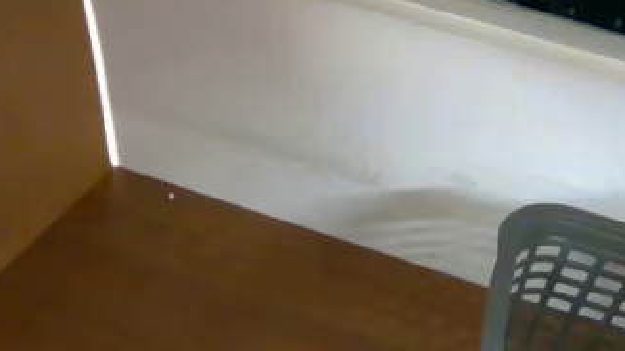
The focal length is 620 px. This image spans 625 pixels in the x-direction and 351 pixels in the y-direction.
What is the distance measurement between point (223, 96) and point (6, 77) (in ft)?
0.811

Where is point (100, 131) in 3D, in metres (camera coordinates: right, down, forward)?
(-0.304, -0.063, 0.954)

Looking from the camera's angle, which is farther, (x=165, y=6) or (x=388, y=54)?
(x=165, y=6)

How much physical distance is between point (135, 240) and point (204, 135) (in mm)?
174

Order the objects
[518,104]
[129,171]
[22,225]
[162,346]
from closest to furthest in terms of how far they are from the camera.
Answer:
[518,104] < [162,346] < [22,225] < [129,171]

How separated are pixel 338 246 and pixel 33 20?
18.78 inches

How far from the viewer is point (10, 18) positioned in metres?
0.739

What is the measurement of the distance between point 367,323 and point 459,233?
0.572 feet

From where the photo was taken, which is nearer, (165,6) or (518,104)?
(518,104)

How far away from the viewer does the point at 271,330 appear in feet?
2.591

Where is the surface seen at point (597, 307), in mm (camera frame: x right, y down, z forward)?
(301, 140, 622)

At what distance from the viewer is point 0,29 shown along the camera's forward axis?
2.391 feet

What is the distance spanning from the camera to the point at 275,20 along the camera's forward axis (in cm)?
75.5

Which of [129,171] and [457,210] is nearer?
[457,210]

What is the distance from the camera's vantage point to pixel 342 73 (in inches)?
30.02

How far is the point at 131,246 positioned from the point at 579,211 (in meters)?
0.593

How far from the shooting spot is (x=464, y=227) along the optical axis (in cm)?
82.5

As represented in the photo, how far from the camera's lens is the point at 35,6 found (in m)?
0.769

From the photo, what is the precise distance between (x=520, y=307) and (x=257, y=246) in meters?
0.394

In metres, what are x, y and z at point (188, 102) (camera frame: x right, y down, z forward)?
(-0.165, -0.098, 0.884)

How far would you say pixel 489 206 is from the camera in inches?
31.00

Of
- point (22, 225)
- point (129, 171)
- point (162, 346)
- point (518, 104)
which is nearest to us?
point (518, 104)

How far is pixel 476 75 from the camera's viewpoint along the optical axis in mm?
694
